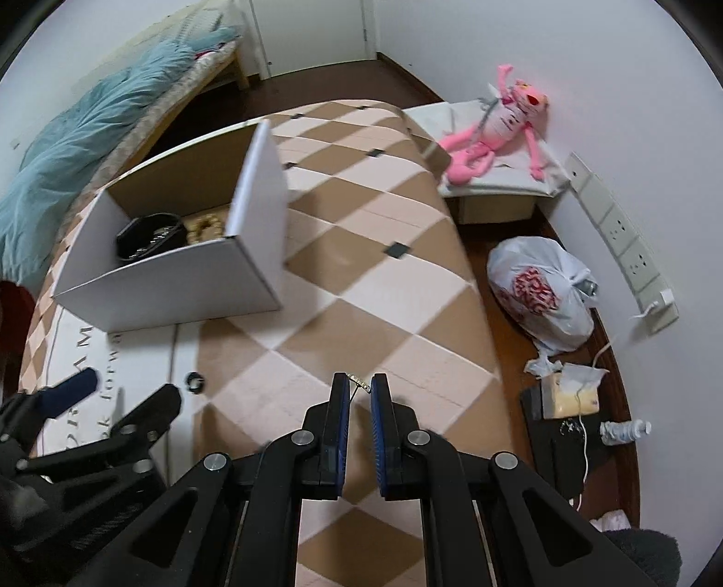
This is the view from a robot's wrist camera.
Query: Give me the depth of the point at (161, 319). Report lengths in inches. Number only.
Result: 6.4
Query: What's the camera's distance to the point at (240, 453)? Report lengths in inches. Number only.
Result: 5.1
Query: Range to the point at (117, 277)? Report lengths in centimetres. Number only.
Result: 11.4
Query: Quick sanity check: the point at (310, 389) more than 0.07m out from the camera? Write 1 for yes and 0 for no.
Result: 1
